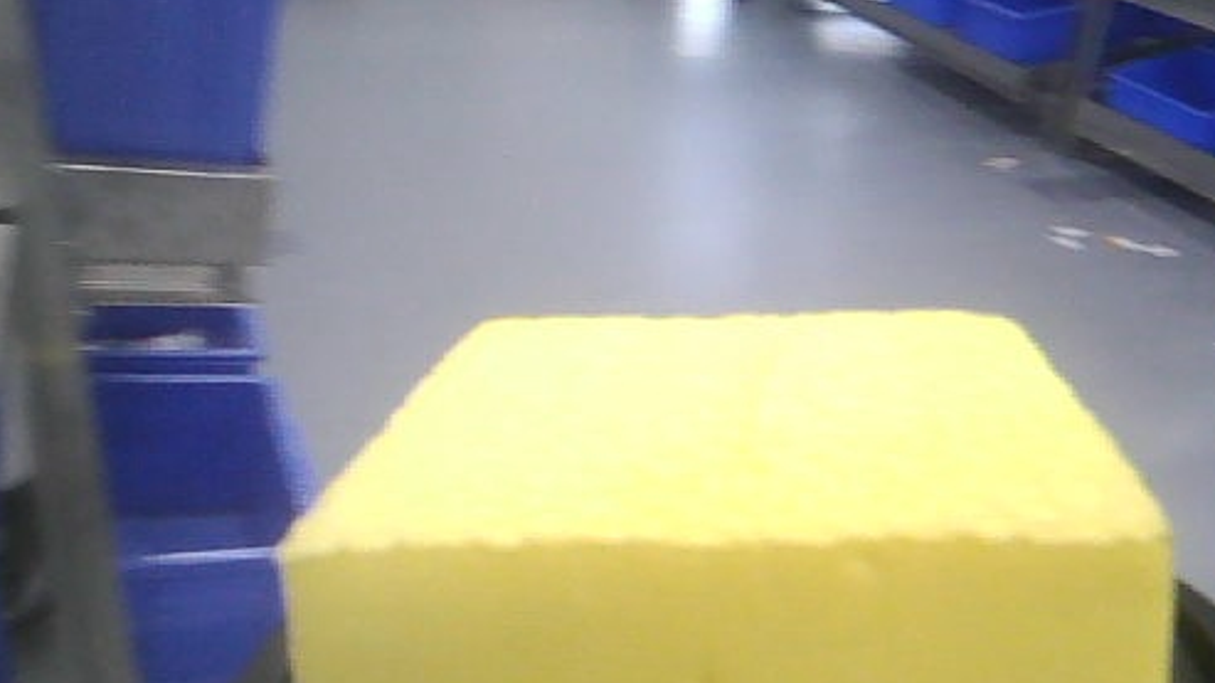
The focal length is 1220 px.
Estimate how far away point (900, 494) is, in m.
0.077
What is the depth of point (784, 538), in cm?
7.3
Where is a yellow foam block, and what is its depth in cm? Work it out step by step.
Location: (728, 523)
Edges: (289, 638), (1171, 638)
Size in the image = 1171 − 289 = 882 px
Physical size ≈ 5.5 cm
Depth = focal length × physical size ÷ size in the image = 1220 × 5.5 ÷ 882 = 7.6 cm
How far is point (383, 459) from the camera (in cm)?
8.5
